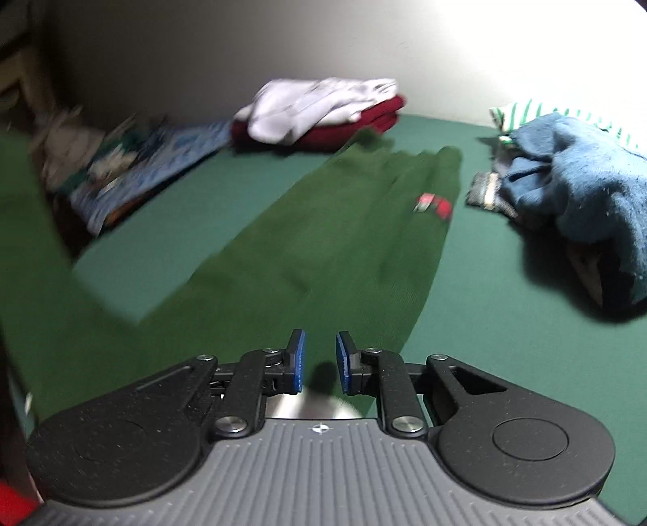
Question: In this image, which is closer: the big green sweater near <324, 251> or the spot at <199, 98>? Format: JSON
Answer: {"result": "big green sweater near <324, 251>"}

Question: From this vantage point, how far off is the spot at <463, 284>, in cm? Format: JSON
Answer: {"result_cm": 23.1}

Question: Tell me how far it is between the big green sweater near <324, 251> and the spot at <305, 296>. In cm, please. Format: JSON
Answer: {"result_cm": 5.1}

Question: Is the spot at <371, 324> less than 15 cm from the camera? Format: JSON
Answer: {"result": false}

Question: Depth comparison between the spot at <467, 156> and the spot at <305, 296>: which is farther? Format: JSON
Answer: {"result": "spot at <467, 156>"}

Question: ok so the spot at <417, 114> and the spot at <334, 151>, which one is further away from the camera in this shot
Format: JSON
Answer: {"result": "spot at <417, 114>"}

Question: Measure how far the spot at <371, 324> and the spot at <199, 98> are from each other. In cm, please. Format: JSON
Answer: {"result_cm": 92.8}

